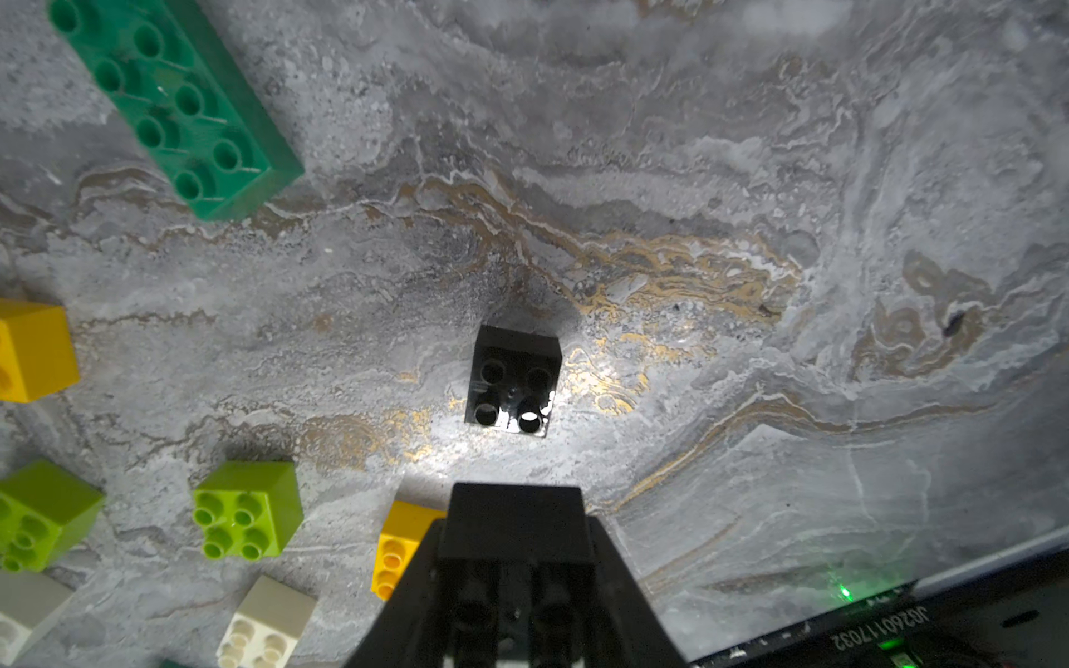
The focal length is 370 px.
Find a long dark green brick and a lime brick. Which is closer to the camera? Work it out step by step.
Long dark green brick: at (153, 54), depth ≈ 11.2 cm
Lime brick: at (246, 502), depth ≈ 15.2 cm
Depths: 11.2 < 15.2
Closer: long dark green brick
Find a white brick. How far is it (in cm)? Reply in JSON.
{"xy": [269, 622], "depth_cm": 17.6}
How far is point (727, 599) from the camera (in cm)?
18.8
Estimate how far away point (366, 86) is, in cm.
12.9
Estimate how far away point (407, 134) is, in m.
0.132
